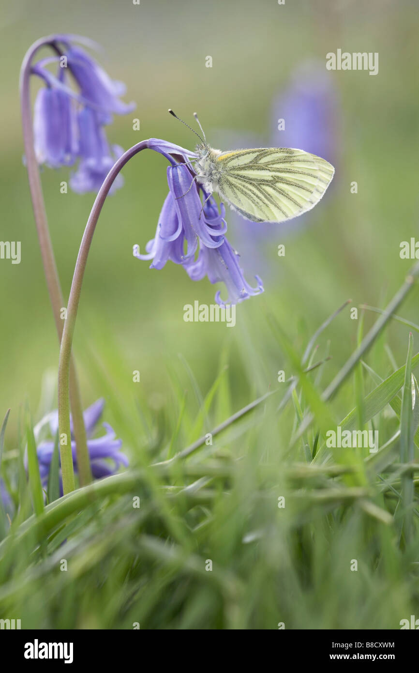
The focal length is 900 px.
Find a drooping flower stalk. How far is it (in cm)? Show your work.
Position in the image: (50, 264)
Edges: (27, 53), (81, 483)
Size in pixels = √((81 − 27)² + (483 − 53)²) = 433 px
Real size ≈ 8.6 cm
Depth = focal length × real size ÷ size in pixels = 900 × 8.6 ÷ 433 = 17.9 cm
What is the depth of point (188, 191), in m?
0.168
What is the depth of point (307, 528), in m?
0.147
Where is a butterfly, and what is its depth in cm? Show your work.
Position in the image: (263, 179)
Edges: (194, 166), (325, 191)
Size in pixels = √((325 − 194)² + (191 − 166)²) = 133 px
Real size ≈ 2.8 cm
Depth = focal length × real size ÷ size in pixels = 900 × 2.8 ÷ 133 = 18.9 cm
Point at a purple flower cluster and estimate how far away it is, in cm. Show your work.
Position in the image: (195, 231)
Edges: (152, 141), (229, 302)
Size in pixels = √((229 − 152)² + (302 − 141)²) = 178 px
Real size ≈ 3.4 cm
Depth = focal length × real size ÷ size in pixels = 900 × 3.4 ÷ 178 = 17.2 cm
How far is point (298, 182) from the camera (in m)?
0.187
